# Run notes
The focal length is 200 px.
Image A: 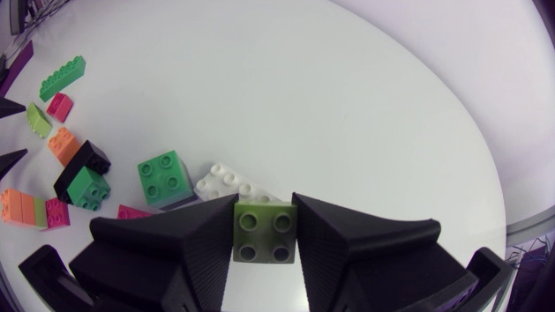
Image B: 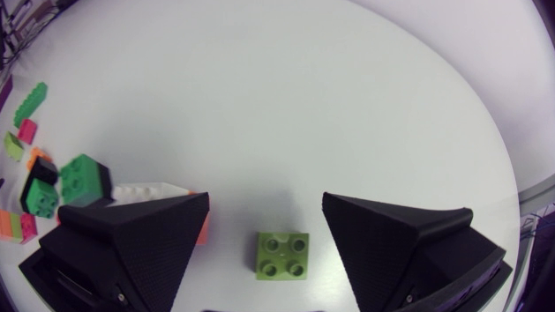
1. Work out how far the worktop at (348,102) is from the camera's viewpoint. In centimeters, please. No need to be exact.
18
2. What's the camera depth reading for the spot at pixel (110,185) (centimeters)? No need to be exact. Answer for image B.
12
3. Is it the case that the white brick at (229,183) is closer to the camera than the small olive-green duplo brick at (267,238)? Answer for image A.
nope
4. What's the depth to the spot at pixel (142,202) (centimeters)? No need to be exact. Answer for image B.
7
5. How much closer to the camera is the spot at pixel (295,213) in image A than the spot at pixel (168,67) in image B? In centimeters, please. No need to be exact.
7
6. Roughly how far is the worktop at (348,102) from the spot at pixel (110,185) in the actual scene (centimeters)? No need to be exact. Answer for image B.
23
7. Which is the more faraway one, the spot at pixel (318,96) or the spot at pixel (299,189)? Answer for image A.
spot at pixel (318,96)
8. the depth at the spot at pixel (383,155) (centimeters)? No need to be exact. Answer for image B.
17
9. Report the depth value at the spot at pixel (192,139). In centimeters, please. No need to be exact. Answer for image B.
15
